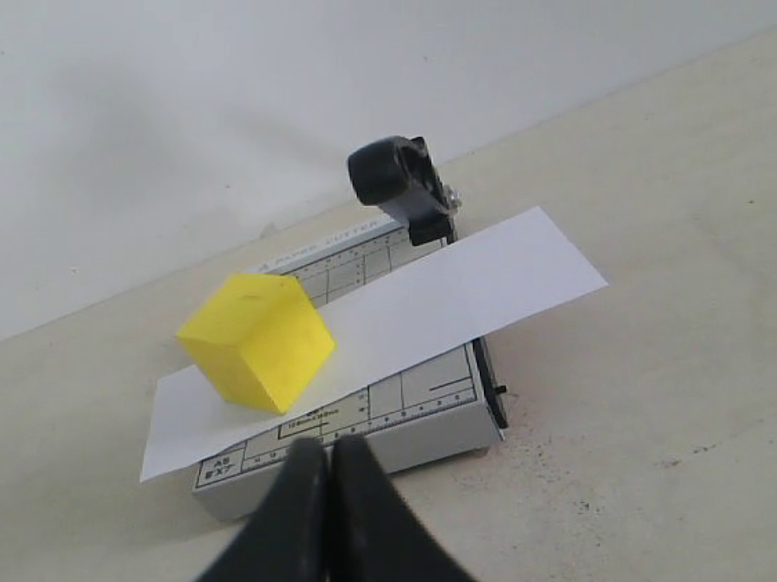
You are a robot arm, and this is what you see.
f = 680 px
Before the grasp: does the cube fit within a 12 cm grip aperture? yes
In this picture, how far from the camera is the cube? Reply in plain English. It's 39.3 cm away.
